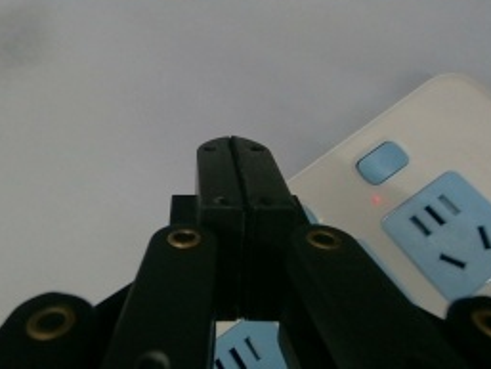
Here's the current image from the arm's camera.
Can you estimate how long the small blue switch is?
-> 1.8 cm
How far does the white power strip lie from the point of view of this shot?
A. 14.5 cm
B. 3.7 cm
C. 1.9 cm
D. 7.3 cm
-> A. 14.5 cm
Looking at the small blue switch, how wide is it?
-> 1.1 cm
